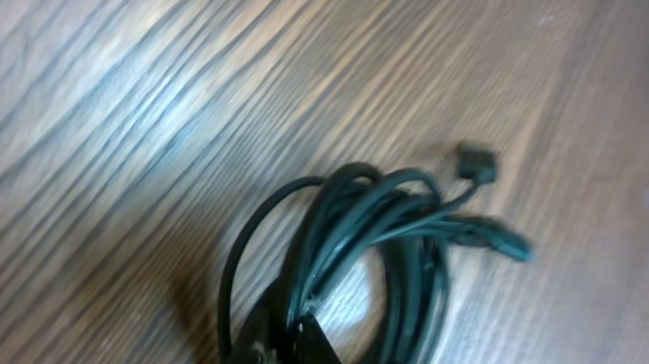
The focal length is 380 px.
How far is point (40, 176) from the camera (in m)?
0.125
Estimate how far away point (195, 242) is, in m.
0.139
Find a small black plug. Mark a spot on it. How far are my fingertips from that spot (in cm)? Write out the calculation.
Where the fingertips would meet: at (286, 329), depth ~ 9.5 cm
Small black plug: at (477, 159), depth ~ 17.5 cm
Ahead = object depth - fingertip depth = 17.5 - 9.5 = 8.0 cm
Right of the fingertips ~ 8.8 cm
Down from the fingertips ~ -5.1 cm
Distance = sqrt(ahead**2 + right**2 + down**2) = sqrt(8.0**2 + 8.8**2 + (-5.1)**2) = 12.9 cm
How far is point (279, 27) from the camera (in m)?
0.148
